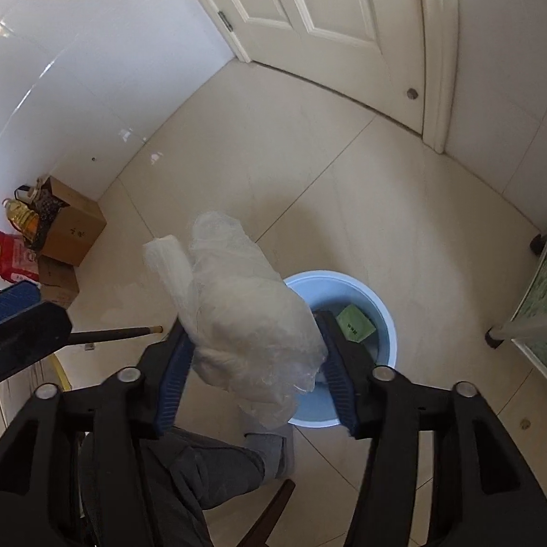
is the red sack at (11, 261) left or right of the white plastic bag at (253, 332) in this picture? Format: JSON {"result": "left"}
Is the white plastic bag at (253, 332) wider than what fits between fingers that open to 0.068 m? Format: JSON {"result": false}
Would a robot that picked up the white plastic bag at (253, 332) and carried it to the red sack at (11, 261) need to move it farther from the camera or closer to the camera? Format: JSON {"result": "farther"}
